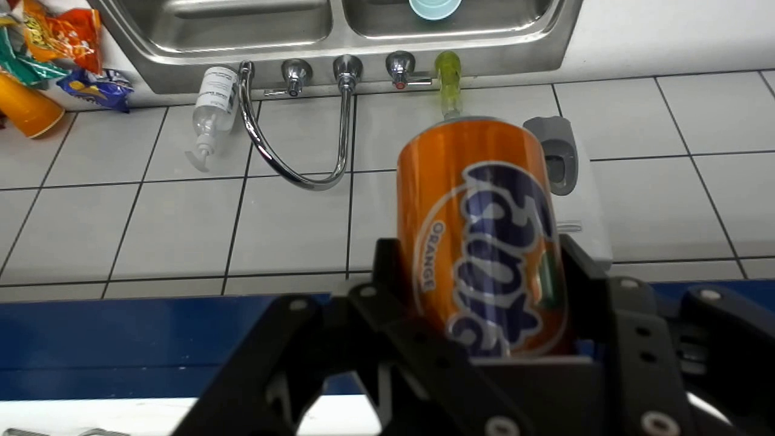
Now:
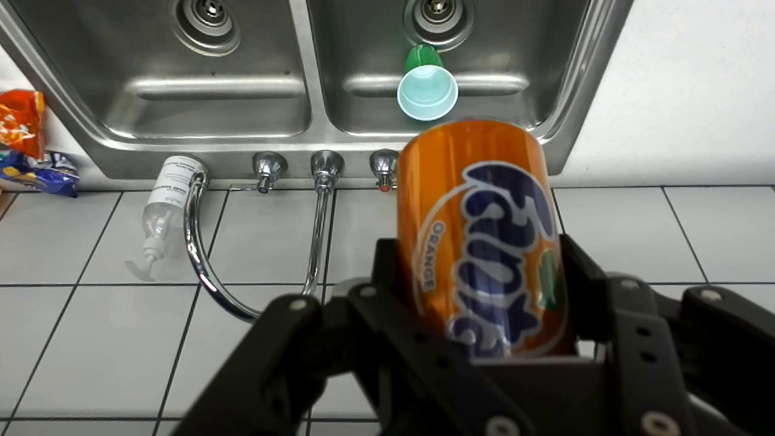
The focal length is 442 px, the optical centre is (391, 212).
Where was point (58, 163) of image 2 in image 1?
[114, 78]
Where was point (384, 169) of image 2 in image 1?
[399, 69]
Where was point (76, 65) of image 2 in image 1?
out of view
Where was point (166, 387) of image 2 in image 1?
[228, 254]
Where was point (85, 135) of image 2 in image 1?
[135, 52]
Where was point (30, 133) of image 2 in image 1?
[90, 49]
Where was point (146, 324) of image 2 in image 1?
[205, 209]
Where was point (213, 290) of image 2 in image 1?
[266, 155]
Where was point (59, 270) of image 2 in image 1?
[125, 171]
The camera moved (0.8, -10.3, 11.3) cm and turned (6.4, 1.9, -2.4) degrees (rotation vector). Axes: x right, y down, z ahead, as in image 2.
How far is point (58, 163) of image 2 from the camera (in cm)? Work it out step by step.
In image 1: (114, 78)
Lens distortion: small
Without the rotation = (114, 78) rotated by (-6.4, -1.9, 2.4) degrees = (106, 117)
Parallax in x = 106 - 58 = 48 px
Pixels from centre = 106 - 391 = -285 px
Depth = (focal length * move right - pixels from centre * move ahead) / parallax = (442 * 0.8 - (-285) * 11.3) / 48 = (353.6 - (-3220.5)) / 48 = 3574.1 / 48 = 74.5 cm
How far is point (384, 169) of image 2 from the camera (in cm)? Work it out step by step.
In image 1: (399, 69)
Lens distortion: small
Without the rotation = (399, 69) rotated by (-6.4, -1.9, 2.4) degrees = (389, 122)
Parallax in y = 122 - 169 = -47 px
Pixels from centre = 122 - 212 = -90 px
Depth = (focal length * move down - pixels from centre * move ahead) / parallax = (442 * (-10.3) - (-90) * 11.3) / (-47) = (-4552.6 - (-1017)) / (-47) = -3535.6 / (-47) = 75.2 cm
